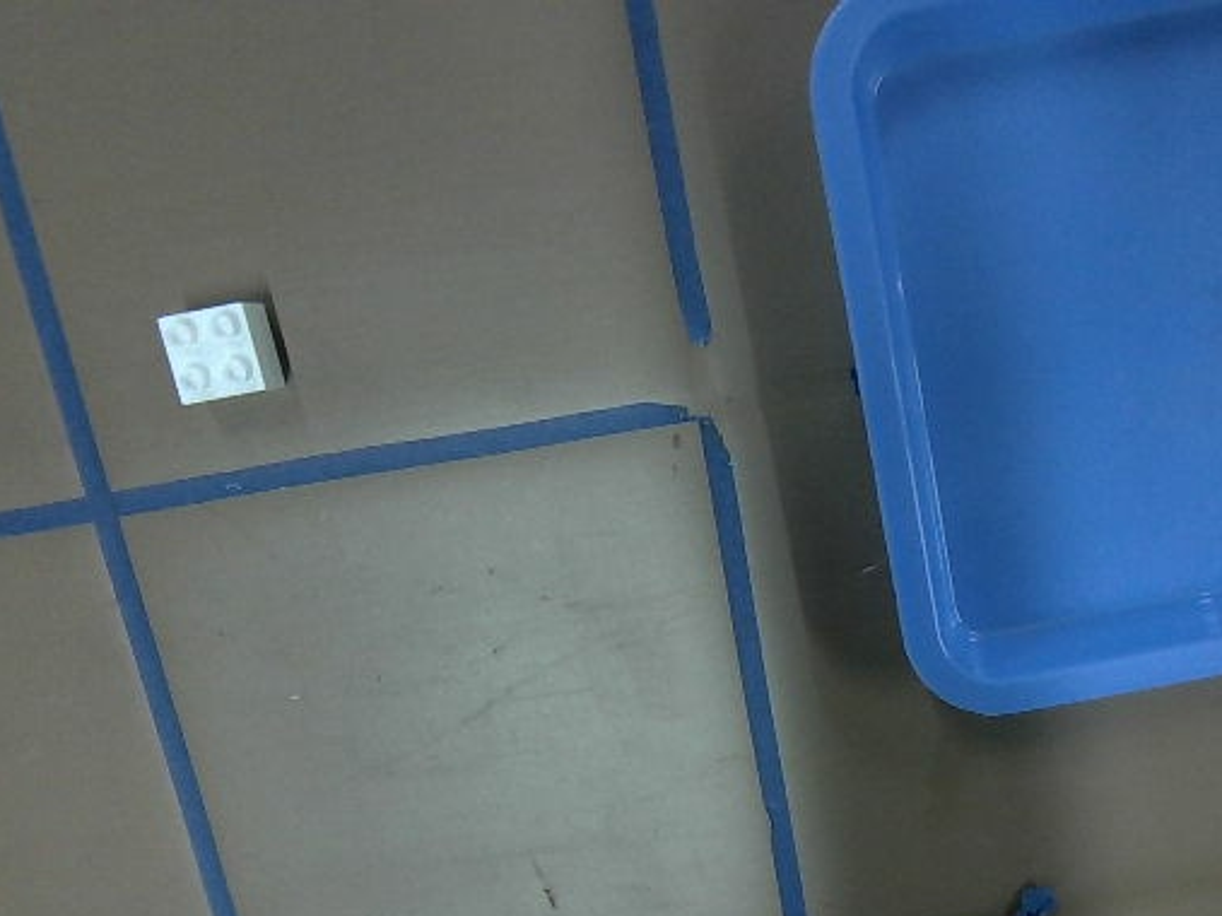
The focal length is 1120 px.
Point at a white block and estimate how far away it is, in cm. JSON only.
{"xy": [222, 355], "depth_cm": 40.6}
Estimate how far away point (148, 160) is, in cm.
40.7
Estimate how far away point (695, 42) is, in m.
0.401
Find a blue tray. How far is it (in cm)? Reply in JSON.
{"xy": [1191, 263], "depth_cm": 41.9}
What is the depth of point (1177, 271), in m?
0.419
